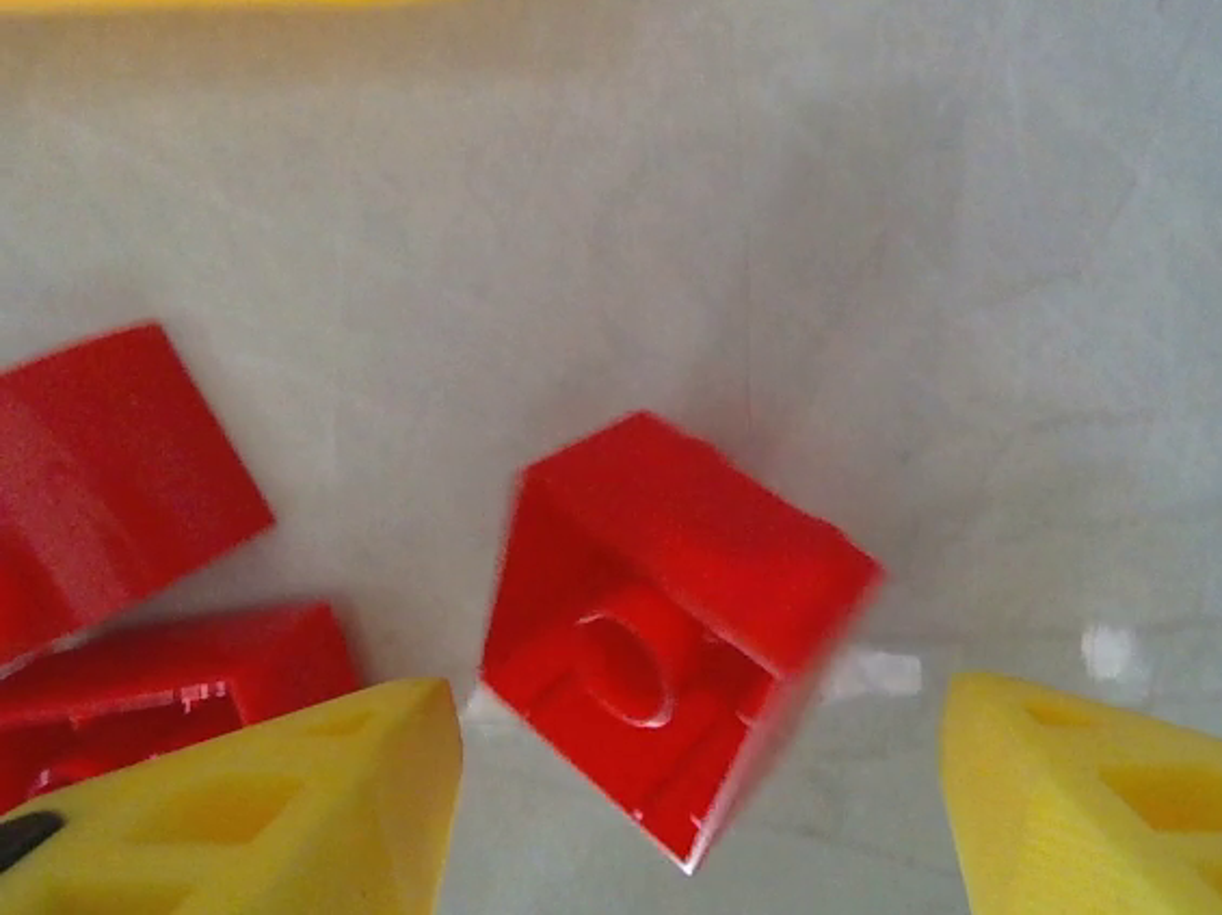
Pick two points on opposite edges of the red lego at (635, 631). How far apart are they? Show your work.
Real size ≈ 3.5 cm
Opposite edges: (558, 748), (741, 473)
Size in the image = √((741 − 558)² + (748 − 473)²) = 330 px
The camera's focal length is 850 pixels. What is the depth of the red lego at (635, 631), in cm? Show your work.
Distance from the camera = focal length × real size ÷ size in the image = 850 × 3.5 ÷ 330 = 9.0 cm
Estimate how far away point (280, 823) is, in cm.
6.2
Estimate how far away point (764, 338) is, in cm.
10.0
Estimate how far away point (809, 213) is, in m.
0.096
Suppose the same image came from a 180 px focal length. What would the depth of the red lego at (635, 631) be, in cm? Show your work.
Distance from the camera = focal length × real size ÷ size in the image = 180 × 3.5 ÷ 330 = 1.9 cm
